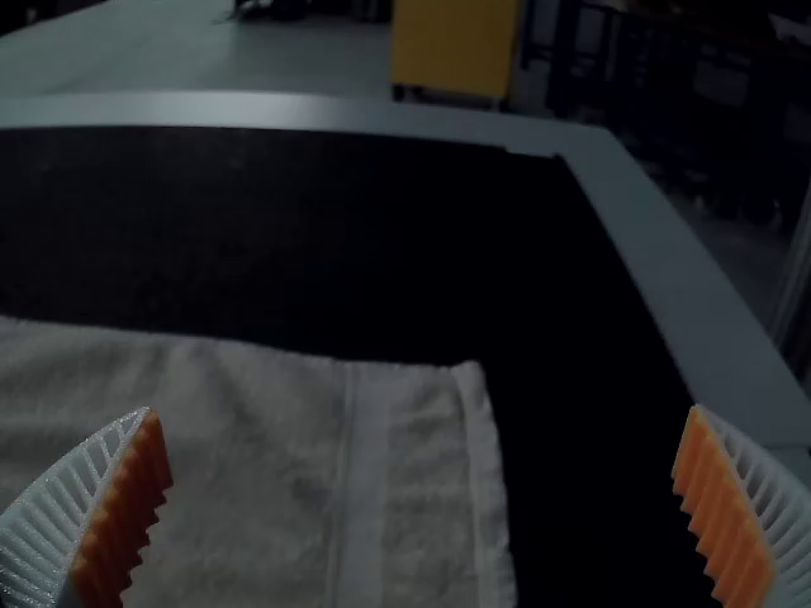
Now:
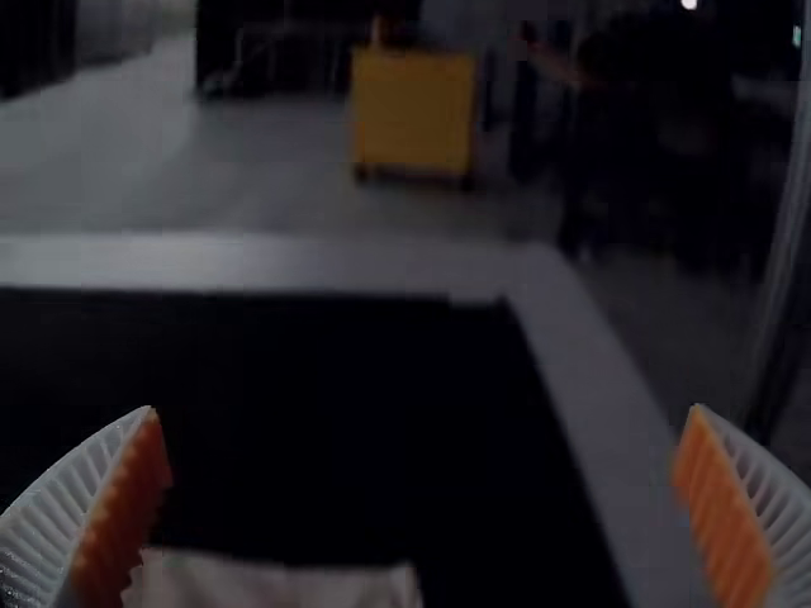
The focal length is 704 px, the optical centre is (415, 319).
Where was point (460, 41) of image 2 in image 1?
out of view
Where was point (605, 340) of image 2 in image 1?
[662, 205]
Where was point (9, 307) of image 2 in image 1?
[42, 141]
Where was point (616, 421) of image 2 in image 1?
[680, 268]
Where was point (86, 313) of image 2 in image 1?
[124, 144]
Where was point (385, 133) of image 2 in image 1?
[425, 57]
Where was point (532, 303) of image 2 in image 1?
[588, 167]
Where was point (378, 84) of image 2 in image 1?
[421, 9]
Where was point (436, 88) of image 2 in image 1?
[479, 17]
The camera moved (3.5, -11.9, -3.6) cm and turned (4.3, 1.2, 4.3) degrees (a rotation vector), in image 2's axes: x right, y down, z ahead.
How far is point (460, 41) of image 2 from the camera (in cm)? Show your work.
Match in image 1: out of view, so can't triangulate
Depth by eye ~ 341.4 cm
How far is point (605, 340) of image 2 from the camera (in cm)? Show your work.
Match in image 1: (662, 205)
Lens distortion: too large to triangulate
Depth by eye ~ 79.9 cm
